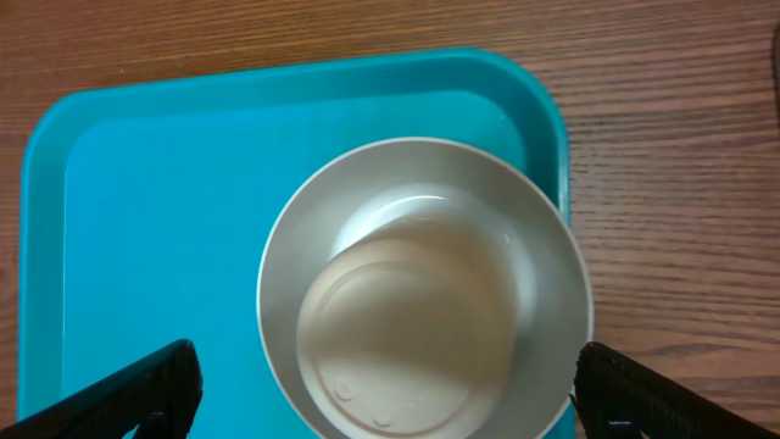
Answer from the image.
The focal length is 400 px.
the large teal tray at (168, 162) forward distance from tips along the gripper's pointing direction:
14.5 centimetres
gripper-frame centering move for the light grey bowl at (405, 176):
0.7 centimetres to the right and 2.0 centimetres up
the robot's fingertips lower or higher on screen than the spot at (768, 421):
higher
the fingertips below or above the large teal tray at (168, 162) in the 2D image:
below
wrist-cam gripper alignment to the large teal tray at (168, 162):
12.6 centimetres to the left and 0.6 centimetres up
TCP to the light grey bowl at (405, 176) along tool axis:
8.0 centimetres
